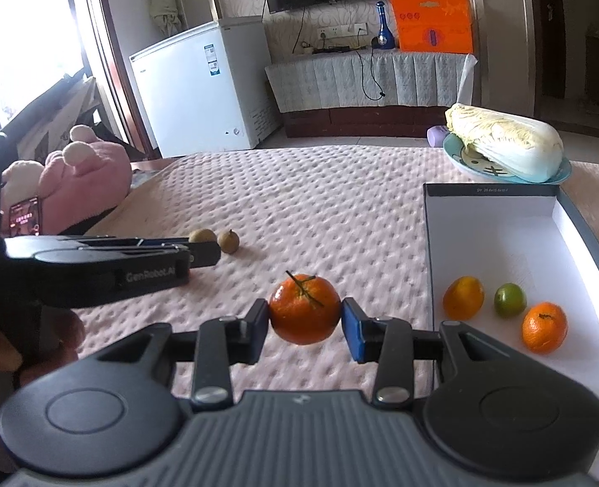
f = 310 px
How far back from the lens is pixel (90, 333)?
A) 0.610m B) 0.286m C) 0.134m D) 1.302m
B
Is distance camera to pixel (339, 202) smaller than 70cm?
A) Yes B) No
A
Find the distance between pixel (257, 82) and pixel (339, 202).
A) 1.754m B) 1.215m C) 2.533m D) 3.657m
A
